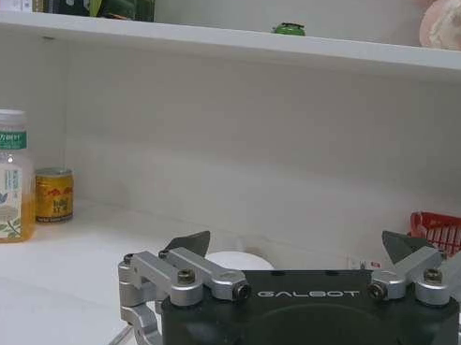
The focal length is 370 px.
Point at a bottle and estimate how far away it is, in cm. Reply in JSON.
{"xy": [7, 178], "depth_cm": 54.9}
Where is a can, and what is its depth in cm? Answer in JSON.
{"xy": [54, 195], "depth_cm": 63.9}
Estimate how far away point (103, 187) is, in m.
0.781
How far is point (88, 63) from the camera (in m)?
0.748
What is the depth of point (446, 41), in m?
0.383
